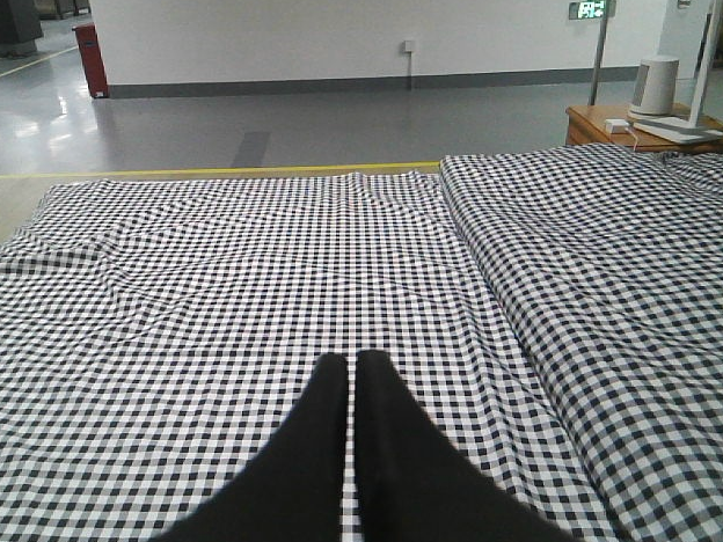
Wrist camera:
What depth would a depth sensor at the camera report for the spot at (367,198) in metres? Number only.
1.367
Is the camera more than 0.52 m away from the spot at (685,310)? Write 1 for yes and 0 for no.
1
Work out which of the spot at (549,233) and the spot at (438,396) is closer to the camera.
spot at (438,396)
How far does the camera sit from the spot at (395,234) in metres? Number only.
1.192
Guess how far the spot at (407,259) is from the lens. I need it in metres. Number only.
1.095
